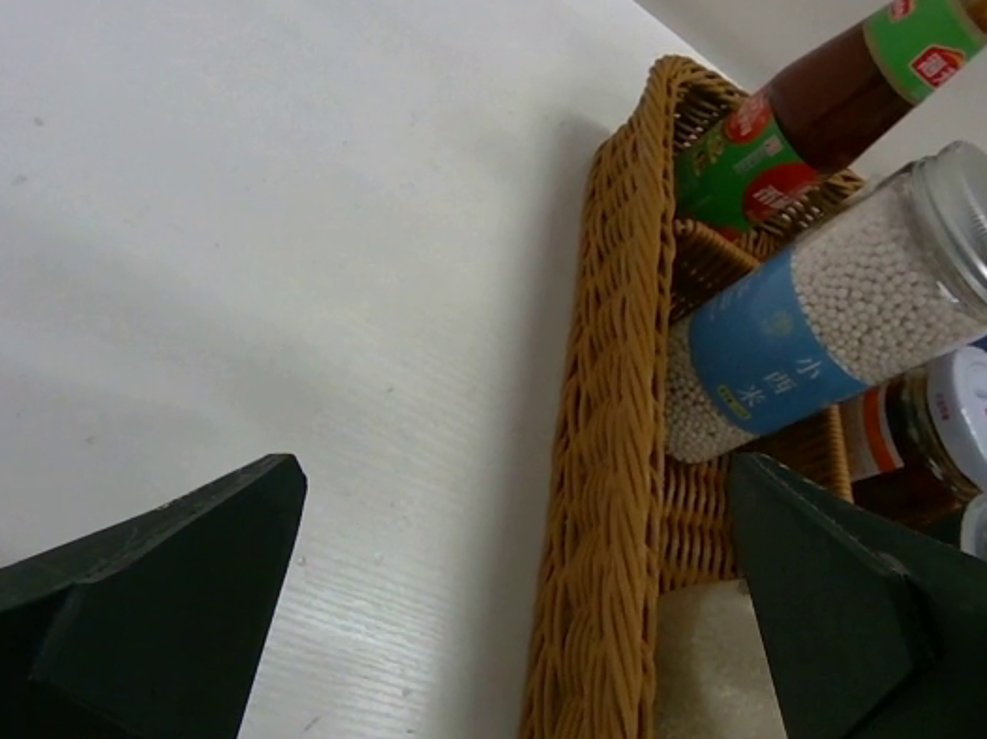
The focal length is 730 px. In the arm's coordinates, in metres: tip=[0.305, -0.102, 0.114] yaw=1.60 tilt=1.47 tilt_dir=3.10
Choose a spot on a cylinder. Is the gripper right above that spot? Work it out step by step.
Cylinder: at (850, 295)
Going straight down, the gripper lands at: (331, 593)
Gap right in the image ≈ 0.113 m
Gap up in the image ≈ 0.084 m
Image right, in the arm's axes = (cos(yaw), sin(yaw)) = (cos(1.60), sin(1.60)) = (-0.029, 1.000)
Image up, in the arm's axes = (-sin(yaw), cos(yaw)) = (-1.000, -0.029)
Move = gap right * image right + gap up * image up = 0.113 * (-0.029, 1.000) + 0.084 * (-1.000, -0.029) = (-0.087, 0.111) m
Goal = tip + move = (0.305, -0.102) + (-0.087, 0.111) = (0.218, 0.009) m
Length of the move = sqrt((-0.087)^2 + 0.111^2) = 0.141 m
Lined up (within 0.02 m)? 0.141 >= 0.02, so no
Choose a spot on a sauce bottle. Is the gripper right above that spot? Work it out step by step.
Sauce bottle: at (850, 87)
Going straight down, the gripper lands at: (331, 593)
Gap right in the image ≈ 0.138 m
Gap up in the image ≈ 0.196 m
Image right, in the arm's axes = (cos(yaw), sin(yaw)) = (cos(1.60), sin(1.60)) = (-0.029, 1.000)
Image up, in the arm's axes = (-sin(yaw), cos(yaw)) = (-1.000, -0.029)
Move = gap right * image right + gap up * image up = 0.138 * (-0.029, 1.000) + 0.196 * (-1.000, -0.029) = (-0.200, 0.132) m
Goal = tip + move = (0.305, -0.102) + (-0.200, 0.132) = (0.105, 0.030) m
Length of the move = sqrt((-0.200)^2 + 0.132^2) = 0.240 m
Lined up (within 0.02 m)? 0.240 >= 0.02, so no
